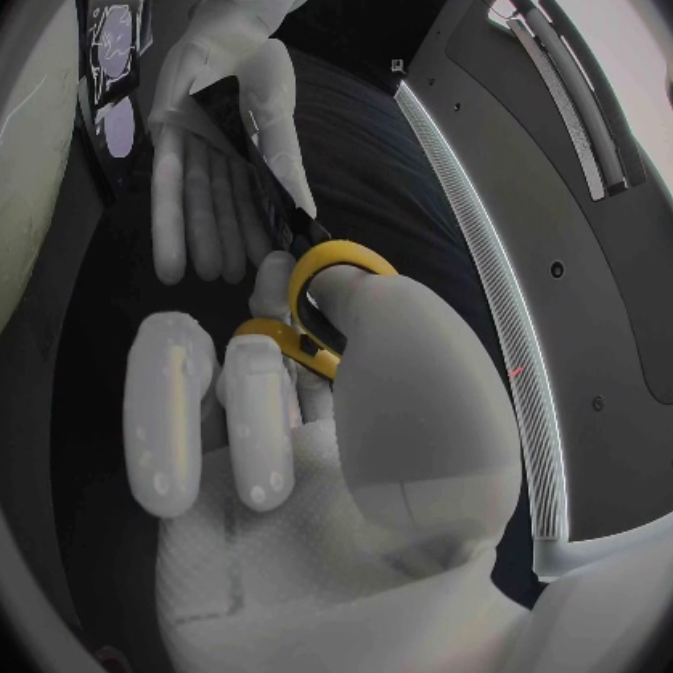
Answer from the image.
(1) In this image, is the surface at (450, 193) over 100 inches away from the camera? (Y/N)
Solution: N
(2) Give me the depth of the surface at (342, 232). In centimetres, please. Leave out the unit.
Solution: 80.5
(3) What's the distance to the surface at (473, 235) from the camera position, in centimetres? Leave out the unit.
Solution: 125.3
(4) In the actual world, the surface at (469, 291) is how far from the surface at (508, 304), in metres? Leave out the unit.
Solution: 0.269
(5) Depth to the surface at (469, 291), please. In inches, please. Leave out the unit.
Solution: 44.2
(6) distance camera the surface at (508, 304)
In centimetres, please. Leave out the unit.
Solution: 105.9
